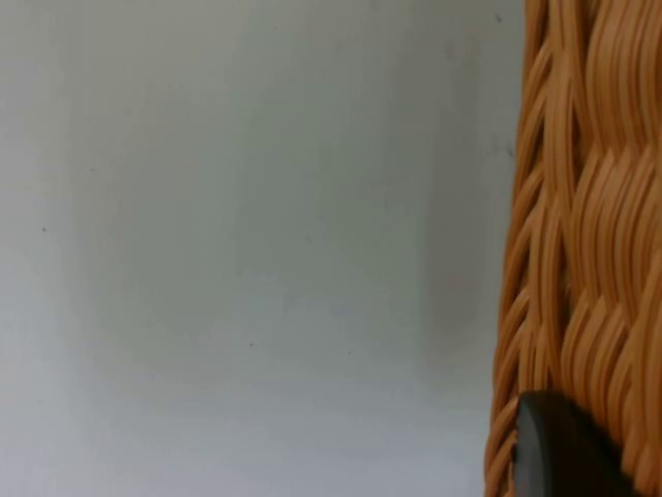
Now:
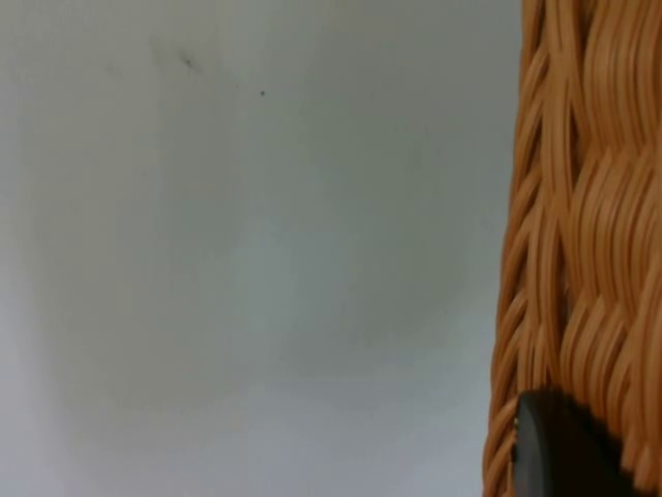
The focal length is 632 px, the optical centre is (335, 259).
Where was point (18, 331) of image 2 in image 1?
[368, 327]
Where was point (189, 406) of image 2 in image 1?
[450, 410]
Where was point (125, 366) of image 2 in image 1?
[419, 368]
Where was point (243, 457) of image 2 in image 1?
[474, 462]
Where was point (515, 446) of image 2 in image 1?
on the gripper
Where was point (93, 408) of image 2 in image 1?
[395, 395]
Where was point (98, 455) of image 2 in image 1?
[390, 432]
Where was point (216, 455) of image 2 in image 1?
[458, 455]
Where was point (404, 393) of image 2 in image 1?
hidden
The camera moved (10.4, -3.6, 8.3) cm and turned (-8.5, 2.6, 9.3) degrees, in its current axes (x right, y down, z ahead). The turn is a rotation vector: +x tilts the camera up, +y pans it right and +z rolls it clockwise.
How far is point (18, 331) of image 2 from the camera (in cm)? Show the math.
In image 1: (368, 327)
Lens distortion: small
Corrected for the turn = (368, 327) rotated by (8.5, -2.6, -9.3) degrees = (342, 229)
Shift in x = 342 − 18 = 324 px
Pixels from centre = 342 − 335 = 7 px
Depth = (focal length × move right − pixels from centre × move ahead) ÷ shift = (632 × 10.4 − 7 × 8.3) ÷ 324 = (6572.8 − 58.1) ÷ 324 = 6514.7 ÷ 324 = 20.1 cm
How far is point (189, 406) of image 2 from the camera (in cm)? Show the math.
In image 1: (450, 410)
Lens distortion: small
Corrected for the turn = (450, 410) rotated by (8.5, -2.6, -9.3) degrees = (433, 296)
Shift in x = 433 − 189 = 244 px
Pixels from centre = 433 − 335 = 98 px
Depth = (focal length × move right − pixels from centre × move ahead) ÷ shift = (632 × 10.4 − 98 × 8.3) ÷ 244 = (6572.8 − 813.4) ÷ 244 = 5759.4 ÷ 244 = 23.6 cm
